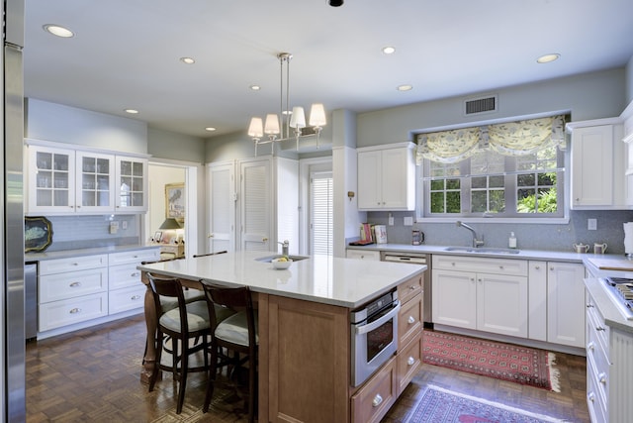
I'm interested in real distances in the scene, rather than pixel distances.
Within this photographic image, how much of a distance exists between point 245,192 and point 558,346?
4.40m

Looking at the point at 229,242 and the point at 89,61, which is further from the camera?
the point at 229,242

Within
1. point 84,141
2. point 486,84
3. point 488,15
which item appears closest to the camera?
point 488,15

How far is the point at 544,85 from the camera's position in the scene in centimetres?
354

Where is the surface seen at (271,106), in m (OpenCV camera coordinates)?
(-0.55, -1.29, 4.34)

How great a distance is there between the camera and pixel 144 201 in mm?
4945

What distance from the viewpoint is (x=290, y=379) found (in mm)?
1979

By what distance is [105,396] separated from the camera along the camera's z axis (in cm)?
252

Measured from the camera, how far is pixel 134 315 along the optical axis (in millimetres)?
4562

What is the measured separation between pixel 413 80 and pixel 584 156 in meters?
1.71

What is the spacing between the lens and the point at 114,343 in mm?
3570

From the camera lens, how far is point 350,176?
4531mm

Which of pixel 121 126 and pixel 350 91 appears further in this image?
pixel 121 126

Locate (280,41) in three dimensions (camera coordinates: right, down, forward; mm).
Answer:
(-275, -1297, 2689)

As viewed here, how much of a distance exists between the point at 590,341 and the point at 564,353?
147 cm

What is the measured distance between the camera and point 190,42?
269 cm

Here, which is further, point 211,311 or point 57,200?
point 57,200

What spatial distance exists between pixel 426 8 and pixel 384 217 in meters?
2.85

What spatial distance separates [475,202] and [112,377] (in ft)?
13.4

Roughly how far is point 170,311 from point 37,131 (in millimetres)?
2995

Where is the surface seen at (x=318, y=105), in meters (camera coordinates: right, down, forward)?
(0.02, -0.80, 2.66)

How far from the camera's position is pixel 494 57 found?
2.97 m

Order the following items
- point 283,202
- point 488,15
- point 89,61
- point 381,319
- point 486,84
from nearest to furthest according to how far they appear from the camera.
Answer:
point 381,319 → point 488,15 → point 89,61 → point 486,84 → point 283,202
